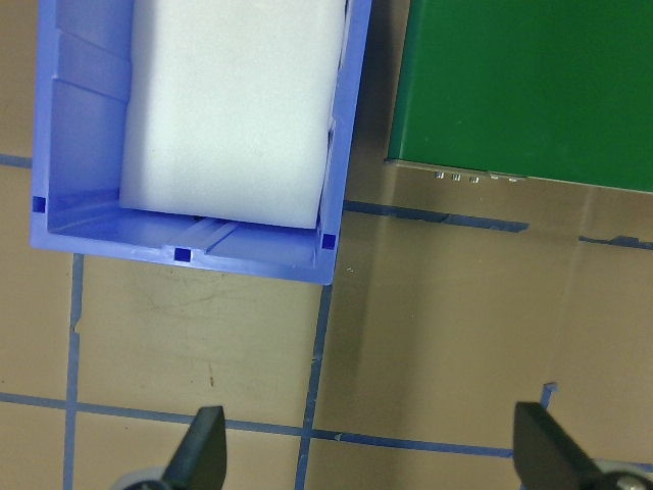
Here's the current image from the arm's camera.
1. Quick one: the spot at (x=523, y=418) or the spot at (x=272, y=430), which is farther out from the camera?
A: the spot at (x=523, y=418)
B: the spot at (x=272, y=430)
B
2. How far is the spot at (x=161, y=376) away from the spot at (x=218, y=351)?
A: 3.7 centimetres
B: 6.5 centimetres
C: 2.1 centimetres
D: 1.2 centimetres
B
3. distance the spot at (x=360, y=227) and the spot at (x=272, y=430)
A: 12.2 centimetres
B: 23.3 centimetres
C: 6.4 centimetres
B
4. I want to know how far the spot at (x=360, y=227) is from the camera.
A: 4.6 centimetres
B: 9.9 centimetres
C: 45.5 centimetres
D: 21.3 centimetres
C
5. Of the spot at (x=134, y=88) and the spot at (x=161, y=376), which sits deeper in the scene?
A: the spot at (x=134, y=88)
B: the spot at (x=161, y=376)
B
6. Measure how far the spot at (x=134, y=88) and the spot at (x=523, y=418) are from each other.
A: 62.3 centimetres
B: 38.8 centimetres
B
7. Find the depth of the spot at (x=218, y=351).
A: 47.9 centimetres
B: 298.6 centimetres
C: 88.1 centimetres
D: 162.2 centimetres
A
